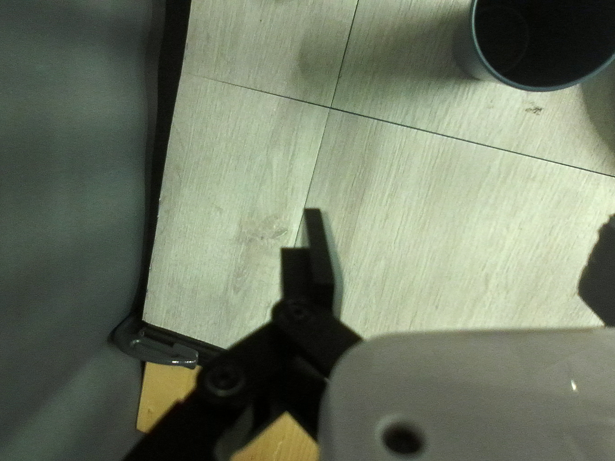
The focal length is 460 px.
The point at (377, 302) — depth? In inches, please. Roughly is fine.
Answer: ~19in
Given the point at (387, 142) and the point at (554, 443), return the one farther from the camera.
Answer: The point at (387, 142)
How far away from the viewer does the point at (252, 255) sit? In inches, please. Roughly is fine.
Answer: ~20in
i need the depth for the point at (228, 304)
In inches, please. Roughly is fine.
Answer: ~20in
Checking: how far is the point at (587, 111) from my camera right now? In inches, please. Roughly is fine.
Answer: ~16in
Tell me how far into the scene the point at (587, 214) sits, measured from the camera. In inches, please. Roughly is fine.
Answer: ~17in
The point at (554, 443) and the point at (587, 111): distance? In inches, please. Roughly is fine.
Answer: ~17in
